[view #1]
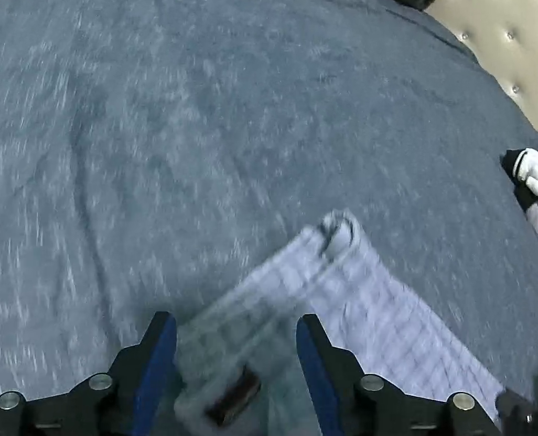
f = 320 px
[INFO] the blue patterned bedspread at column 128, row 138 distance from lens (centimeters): 20.7
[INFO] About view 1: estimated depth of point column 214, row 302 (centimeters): 17.2
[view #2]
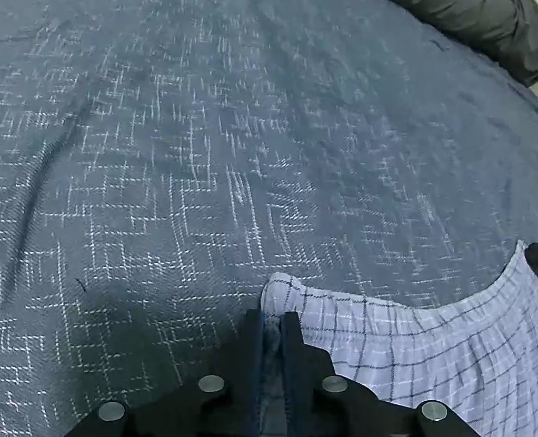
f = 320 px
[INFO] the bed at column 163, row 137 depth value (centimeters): 15.2
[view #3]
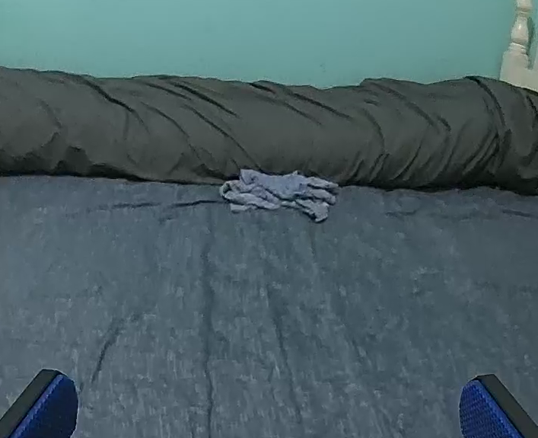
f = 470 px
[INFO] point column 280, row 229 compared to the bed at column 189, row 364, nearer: bed at column 189, row 364
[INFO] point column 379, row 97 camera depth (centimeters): 121.8
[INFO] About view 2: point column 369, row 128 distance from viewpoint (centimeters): 23.6
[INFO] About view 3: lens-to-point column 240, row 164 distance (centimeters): 107.9
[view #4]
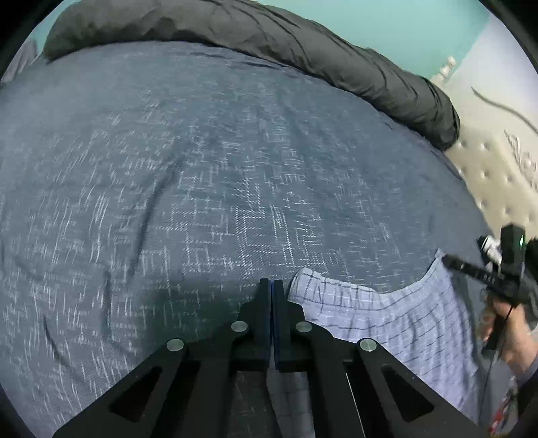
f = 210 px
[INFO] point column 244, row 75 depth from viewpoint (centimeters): 31.7
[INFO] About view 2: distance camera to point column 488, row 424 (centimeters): 13.1
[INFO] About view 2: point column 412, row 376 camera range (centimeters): 13.2
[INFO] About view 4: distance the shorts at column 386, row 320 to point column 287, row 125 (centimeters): 25.8
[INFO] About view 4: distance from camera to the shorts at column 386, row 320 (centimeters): 14.5
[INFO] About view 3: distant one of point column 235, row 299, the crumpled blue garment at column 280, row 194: crumpled blue garment at column 280, row 194
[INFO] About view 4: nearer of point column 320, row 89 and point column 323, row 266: point column 323, row 266
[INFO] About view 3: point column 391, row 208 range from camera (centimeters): 107.0
